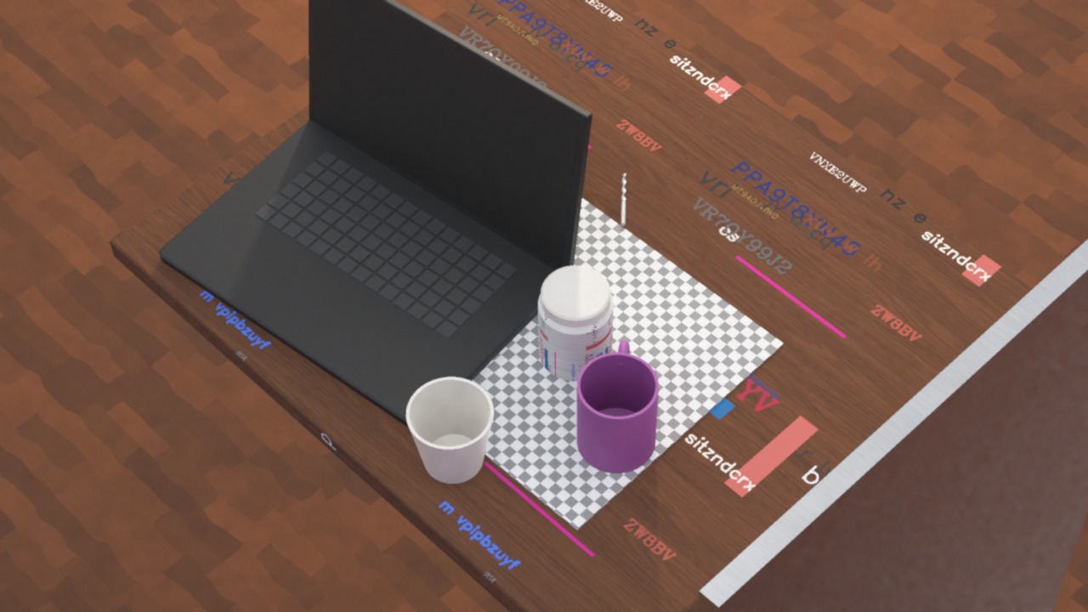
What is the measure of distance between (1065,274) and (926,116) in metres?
1.571

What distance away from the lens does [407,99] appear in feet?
7.175

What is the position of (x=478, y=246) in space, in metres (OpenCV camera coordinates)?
(-0.068, -0.061, 2.206)

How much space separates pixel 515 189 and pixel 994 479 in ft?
1.812

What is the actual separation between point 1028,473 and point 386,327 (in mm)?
646

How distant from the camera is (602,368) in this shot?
2.035 metres

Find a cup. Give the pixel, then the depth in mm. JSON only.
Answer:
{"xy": [450, 427], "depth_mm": 2069}

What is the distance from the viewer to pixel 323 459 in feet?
9.737

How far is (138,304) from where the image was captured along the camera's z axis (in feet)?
10.288

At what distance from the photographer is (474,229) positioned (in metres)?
2.221

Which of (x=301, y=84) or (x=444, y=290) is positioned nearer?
(x=444, y=290)

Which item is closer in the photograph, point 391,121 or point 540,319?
point 540,319

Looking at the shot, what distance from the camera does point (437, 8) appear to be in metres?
3.502

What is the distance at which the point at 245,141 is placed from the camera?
10.922 ft

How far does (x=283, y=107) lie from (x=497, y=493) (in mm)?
1465

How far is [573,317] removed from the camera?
2.036 m

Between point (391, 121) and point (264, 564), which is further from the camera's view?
point (264, 564)

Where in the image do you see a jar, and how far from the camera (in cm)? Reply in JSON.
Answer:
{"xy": [574, 320], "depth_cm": 203.6}

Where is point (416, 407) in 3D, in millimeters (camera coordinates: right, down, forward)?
(-121, 96, 2020)
